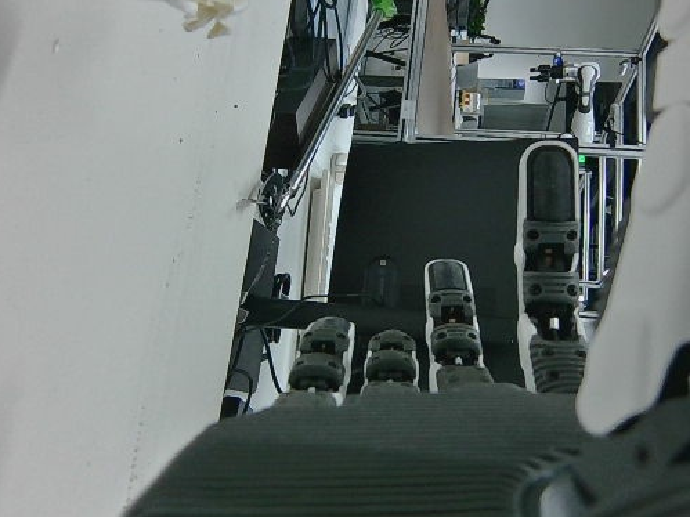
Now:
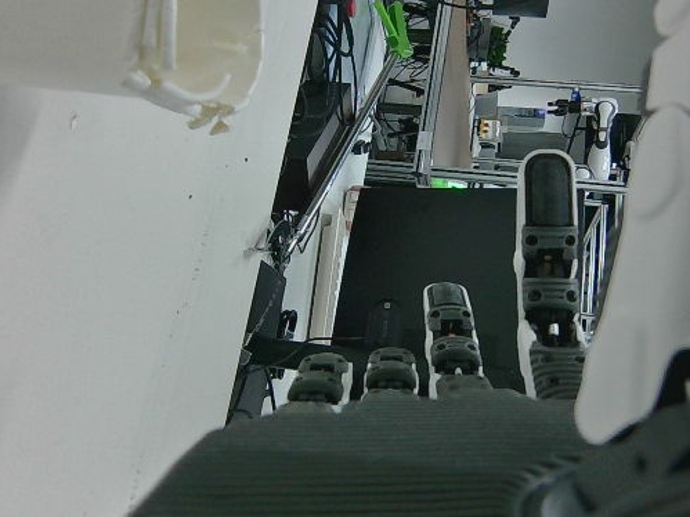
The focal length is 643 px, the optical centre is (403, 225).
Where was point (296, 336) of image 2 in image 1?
[291, 295]
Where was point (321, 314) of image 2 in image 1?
[315, 274]
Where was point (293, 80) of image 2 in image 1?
[280, 29]
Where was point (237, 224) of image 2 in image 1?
[229, 174]
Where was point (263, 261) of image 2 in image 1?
[255, 220]
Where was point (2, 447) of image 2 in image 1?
out of view
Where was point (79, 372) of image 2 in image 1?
[75, 316]
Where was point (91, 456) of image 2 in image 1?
[92, 405]
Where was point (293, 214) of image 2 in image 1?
[284, 172]
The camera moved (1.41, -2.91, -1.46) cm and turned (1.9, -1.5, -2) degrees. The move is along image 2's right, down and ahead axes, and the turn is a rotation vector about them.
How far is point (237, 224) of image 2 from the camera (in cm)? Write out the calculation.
Same point in image 1: (229, 174)
Lens distortion: small
Corrected for the turn = (229, 174) rotated by (-1.9, 1.5, 2) degrees = (249, 190)
Shift in y = 190 − 224 = -34 px
Pixels from centre = 190 − 225 = -35 px
Depth = (focal length × move down − pixels from centre × move ahead) / shift = (643 × (-2.91) − (-35) × (-1.46)) / (-34) = (-1871.13 − 51.1) / (-34) = -1922.23 / (-34) = 56.5 cm
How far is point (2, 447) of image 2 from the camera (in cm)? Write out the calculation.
Same point in image 1: out of view, so can't triangulate
Estimated depth ≈ 31.0 cm
